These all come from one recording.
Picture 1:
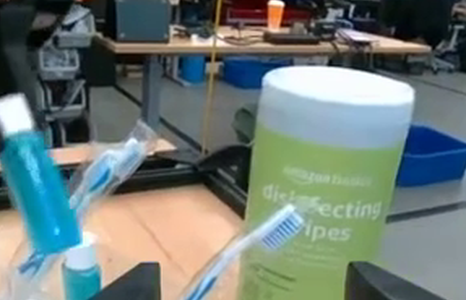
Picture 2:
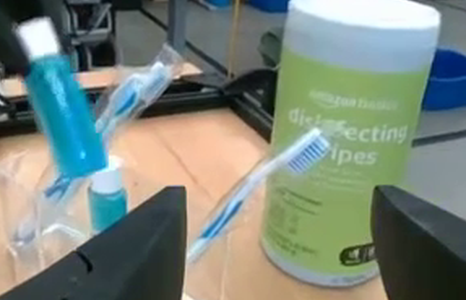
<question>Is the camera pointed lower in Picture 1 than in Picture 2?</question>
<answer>no</answer>
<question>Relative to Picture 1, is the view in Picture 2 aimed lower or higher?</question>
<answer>lower</answer>
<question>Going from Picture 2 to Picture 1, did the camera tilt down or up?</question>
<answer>up</answer>
